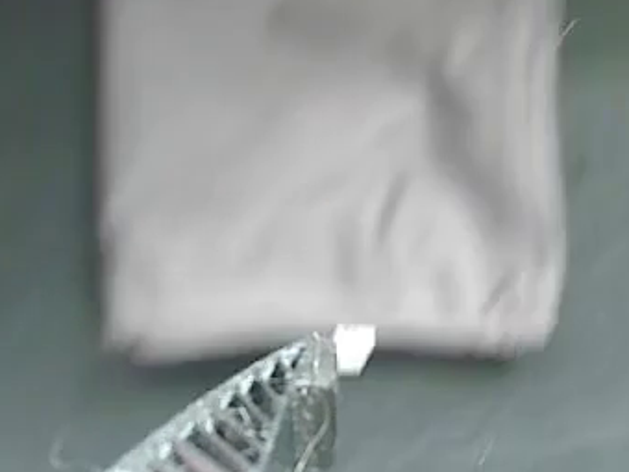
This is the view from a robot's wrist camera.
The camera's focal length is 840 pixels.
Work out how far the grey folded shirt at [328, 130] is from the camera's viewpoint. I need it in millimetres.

303 mm

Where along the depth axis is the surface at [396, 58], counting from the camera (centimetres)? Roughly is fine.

31 cm

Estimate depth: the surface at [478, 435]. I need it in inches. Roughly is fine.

12 in

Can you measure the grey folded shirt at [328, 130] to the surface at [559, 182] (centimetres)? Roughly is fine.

10 cm

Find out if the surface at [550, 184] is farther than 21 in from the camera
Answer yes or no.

no

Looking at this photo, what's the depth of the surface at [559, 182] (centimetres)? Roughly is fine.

33 cm

